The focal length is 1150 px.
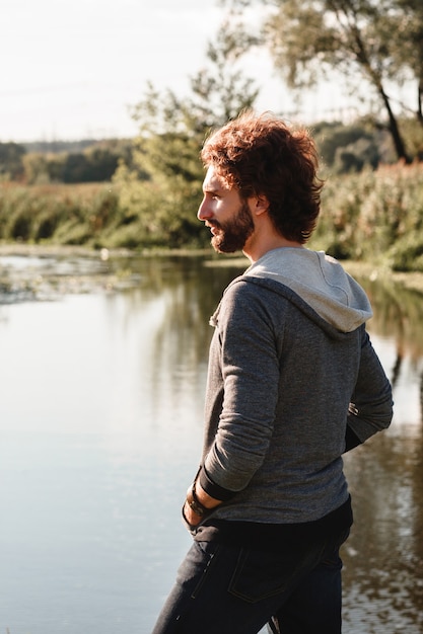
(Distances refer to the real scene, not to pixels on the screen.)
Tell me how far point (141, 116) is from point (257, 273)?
31951mm

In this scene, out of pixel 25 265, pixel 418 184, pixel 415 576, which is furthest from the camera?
pixel 25 265

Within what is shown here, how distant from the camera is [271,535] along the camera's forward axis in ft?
7.88

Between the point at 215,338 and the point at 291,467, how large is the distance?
1.04 feet

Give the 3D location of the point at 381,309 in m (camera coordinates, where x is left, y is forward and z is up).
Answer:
(-2.07, 13.96, 0.09)

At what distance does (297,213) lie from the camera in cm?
248

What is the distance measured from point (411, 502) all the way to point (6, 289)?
1330cm

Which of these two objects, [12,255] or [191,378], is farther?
[12,255]

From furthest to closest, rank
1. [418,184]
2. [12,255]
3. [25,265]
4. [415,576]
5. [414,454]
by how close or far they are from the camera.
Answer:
1. [12,255]
2. [25,265]
3. [418,184]
4. [414,454]
5. [415,576]

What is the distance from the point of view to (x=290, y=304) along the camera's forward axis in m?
2.36

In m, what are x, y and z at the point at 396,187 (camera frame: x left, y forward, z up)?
(-3.31, 20.61, 2.32)

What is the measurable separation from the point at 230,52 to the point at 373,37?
485 centimetres

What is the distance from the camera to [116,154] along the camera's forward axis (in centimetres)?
6831

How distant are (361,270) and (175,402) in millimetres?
11924

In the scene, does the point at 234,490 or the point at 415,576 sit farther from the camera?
the point at 415,576

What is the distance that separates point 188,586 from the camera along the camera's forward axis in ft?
7.89

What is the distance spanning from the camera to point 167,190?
3212cm

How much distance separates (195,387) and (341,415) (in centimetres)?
628

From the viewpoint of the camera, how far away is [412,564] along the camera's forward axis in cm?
478

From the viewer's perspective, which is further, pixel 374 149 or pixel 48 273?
pixel 374 149

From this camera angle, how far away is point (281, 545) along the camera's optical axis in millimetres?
2416

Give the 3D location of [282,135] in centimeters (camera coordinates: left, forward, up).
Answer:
(-15, 244, 39)

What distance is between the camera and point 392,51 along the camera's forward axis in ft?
106
